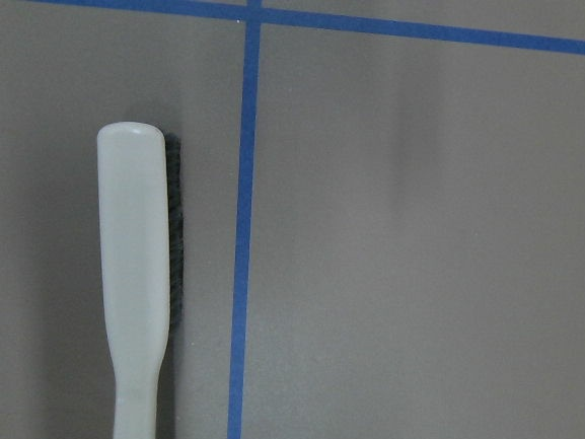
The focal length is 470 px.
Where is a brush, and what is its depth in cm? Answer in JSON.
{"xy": [138, 162], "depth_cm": 28.2}
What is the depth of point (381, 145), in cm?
33.3
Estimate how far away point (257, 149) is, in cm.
32.5
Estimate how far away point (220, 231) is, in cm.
32.9
